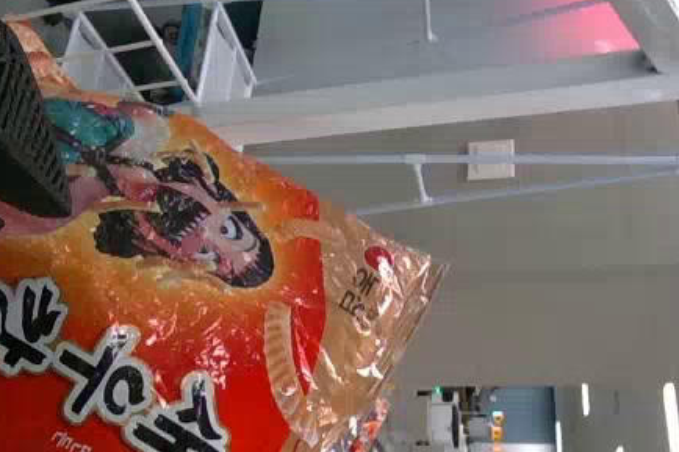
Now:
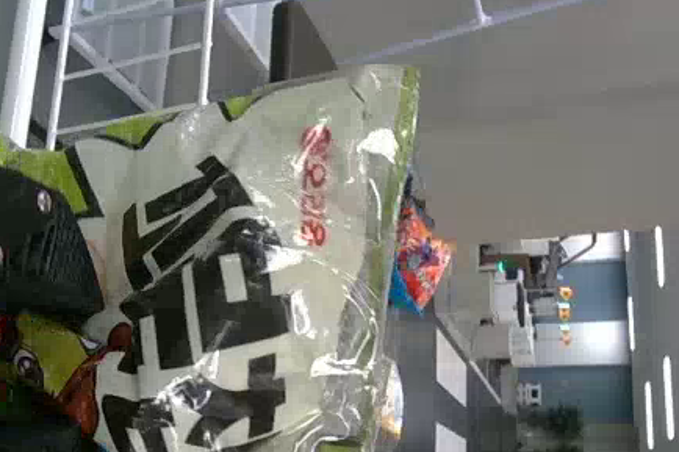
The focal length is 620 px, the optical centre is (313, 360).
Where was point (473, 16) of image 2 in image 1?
[416, 196]
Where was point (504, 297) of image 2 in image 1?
[440, 419]
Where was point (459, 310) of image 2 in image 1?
[397, 431]
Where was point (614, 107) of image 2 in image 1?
[542, 284]
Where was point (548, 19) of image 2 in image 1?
[484, 203]
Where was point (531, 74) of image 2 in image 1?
[468, 248]
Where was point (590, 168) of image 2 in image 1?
[521, 332]
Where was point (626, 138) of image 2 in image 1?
[553, 310]
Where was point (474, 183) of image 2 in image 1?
[414, 336]
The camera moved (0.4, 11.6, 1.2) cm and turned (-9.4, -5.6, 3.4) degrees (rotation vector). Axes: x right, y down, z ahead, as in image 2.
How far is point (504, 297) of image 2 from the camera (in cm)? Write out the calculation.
Same point in image 1: (440, 419)
Lens distortion: small
With the camera's turn undone = (440, 419) rotated by (9.4, 5.6, -3.4) degrees = (505, 308)
Shift in y = 308 - 297 = 11 px
Pixels from centre = 308 - 360 = -52 px
Depth = (focal length × move down - pixels from centre × move ahead) / shift = (620 × 11.6 - (-52) × 1.2) / 11 = (7192 - (-62.4)) / 11 = 7254.4 / 11 = 659.5 cm
